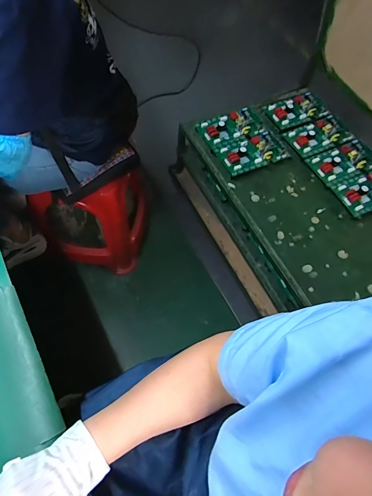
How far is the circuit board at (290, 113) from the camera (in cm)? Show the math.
Endpoints: (269, 119), (319, 100)
Physical span ≈ 19.3 cm
Span in the image = sqrt((319 - 269)^2 + (119 - 100)^2) = 53 px
Focal length ≈ 350 px
Distance = focal length * physical span / span in the image = 350 * 19.3 / 53 = 127.5 cm
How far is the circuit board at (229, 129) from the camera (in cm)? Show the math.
Endpoints: (202, 138), (257, 115)
Physical span ≈ 20.1 cm
Span in the image = sqrt((257 - 202)^2 + (138 - 115)^2) = 60 px
Distance = focal length * physical span / span in the image = 350 * 20.1 / 60 = 117.3 cm
